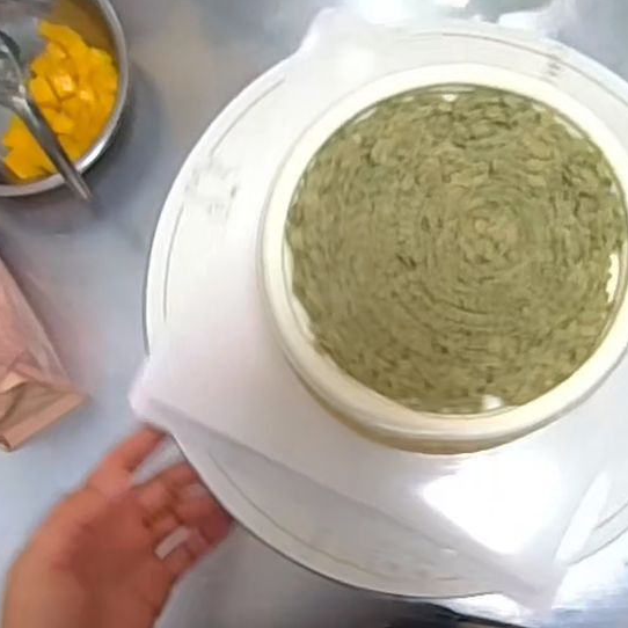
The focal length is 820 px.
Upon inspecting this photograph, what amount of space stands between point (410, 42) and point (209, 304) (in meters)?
0.170

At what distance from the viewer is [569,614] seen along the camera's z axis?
20.50 inches

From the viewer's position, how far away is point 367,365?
0.309 meters

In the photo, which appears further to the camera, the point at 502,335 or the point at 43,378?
the point at 43,378

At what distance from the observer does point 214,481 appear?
41.0 cm

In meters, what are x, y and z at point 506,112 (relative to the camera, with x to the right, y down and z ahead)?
(0.073, -0.075, 0.322)

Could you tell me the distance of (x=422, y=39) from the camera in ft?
1.441

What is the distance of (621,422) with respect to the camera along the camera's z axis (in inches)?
15.73

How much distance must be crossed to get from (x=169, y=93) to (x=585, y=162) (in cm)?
44.0

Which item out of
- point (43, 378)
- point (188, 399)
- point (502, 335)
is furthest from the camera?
point (43, 378)

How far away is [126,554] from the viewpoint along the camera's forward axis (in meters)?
0.401

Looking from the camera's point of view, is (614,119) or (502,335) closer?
(502,335)

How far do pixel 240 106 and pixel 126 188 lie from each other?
21.1 cm

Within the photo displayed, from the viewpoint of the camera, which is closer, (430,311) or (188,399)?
(430,311)

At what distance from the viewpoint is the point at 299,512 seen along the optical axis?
40.7cm

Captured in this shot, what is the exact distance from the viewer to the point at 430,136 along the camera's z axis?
0.321 metres

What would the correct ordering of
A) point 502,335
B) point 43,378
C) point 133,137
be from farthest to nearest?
point 133,137 > point 43,378 > point 502,335

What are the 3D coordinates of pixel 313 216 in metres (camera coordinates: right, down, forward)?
(0.000, -0.036, 0.317)

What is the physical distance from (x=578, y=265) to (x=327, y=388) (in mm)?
104

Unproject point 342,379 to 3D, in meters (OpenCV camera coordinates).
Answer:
(0.011, 0.026, 0.309)

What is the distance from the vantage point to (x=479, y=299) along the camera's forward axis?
30.9cm

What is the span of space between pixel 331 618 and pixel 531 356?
0.538 m

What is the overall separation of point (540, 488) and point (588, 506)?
0.024 meters
